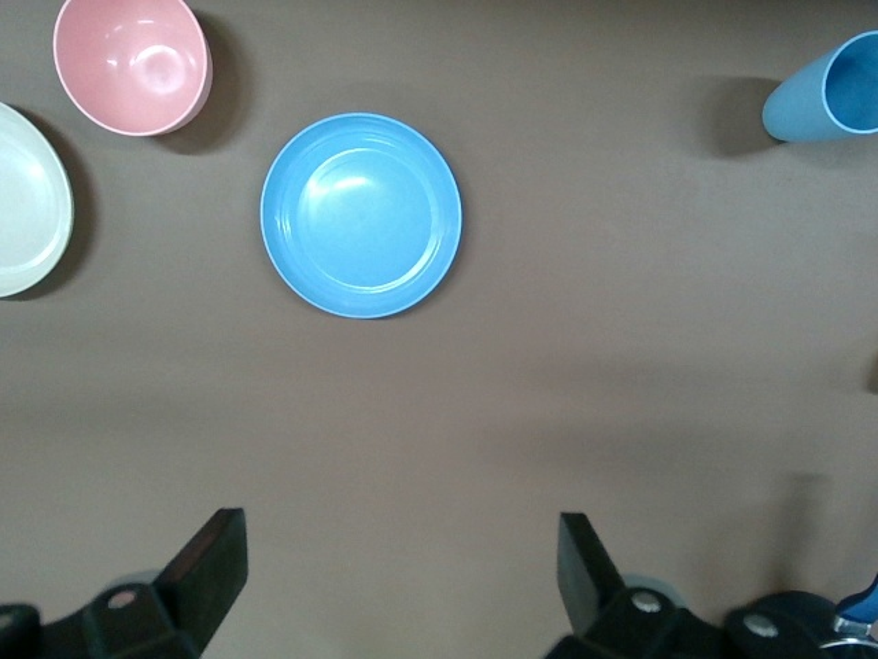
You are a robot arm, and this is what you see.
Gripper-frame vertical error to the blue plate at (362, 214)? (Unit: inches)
up: 5.3 inches

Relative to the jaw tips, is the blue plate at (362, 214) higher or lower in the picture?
higher

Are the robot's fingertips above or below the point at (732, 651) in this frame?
above

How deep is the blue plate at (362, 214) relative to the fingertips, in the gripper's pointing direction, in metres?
around 0.393 metres

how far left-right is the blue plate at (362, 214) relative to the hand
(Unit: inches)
left: 2.6 inches

